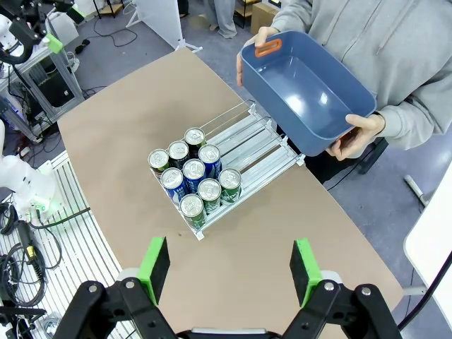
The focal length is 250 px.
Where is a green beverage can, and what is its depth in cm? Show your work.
Pixel: (229, 178)
Edge pixels: (221, 186), (240, 186)
Apparent span = 240 - 221 = 19 px
True span ≈ 4.2 cm
Distance from the camera = focal length · true span / apparent span = 250 · 4.2 / 19 = 55.3 cm
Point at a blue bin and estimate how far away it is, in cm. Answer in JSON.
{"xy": [301, 85], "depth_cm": 58.1}
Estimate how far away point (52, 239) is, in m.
0.760
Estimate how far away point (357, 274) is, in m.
0.610
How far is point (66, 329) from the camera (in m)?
0.068
